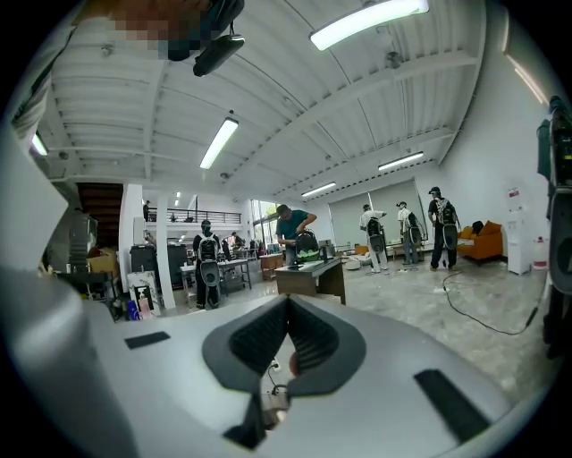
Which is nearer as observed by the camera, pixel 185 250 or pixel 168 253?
pixel 168 253

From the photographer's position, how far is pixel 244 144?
2212mm

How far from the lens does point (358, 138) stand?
90.80 inches

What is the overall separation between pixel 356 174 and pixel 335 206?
5.412 feet

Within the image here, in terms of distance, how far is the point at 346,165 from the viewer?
10.705 feet

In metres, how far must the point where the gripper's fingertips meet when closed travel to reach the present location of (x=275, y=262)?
4.271

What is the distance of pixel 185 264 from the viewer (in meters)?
2.606

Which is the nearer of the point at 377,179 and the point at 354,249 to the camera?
the point at 377,179

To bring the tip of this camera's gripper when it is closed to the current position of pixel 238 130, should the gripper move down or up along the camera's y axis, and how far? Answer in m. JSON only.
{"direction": "up", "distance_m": 1.685}

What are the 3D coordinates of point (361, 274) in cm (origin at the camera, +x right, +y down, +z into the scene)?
(191.7, 116.3, 322.6)

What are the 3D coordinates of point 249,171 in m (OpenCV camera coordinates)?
(-0.866, -1.308, 2.812)

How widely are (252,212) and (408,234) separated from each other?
612.2 cm

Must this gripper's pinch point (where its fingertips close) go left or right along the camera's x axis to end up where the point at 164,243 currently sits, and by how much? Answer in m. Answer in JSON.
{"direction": "left", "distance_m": 2.583}

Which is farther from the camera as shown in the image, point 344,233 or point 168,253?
point 344,233

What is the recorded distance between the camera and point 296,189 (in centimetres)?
453.0

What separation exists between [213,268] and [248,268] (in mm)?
1245

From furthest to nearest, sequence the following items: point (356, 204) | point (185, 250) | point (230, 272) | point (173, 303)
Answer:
point (356, 204) > point (230, 272) > point (185, 250) > point (173, 303)

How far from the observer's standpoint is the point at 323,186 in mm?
3968

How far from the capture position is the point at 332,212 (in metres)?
5.493

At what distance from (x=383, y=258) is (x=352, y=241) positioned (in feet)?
6.966

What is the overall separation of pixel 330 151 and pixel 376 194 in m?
3.081

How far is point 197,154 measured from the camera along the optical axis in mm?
2149

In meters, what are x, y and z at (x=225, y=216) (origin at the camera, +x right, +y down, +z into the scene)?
(-3.059, -0.636, 6.201)

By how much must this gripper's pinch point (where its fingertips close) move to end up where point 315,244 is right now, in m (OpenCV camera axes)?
(0.362, 0.145, 1.691)

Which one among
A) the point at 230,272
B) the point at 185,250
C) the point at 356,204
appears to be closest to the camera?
the point at 185,250

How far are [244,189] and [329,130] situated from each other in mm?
2959

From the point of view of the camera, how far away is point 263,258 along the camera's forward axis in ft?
13.649
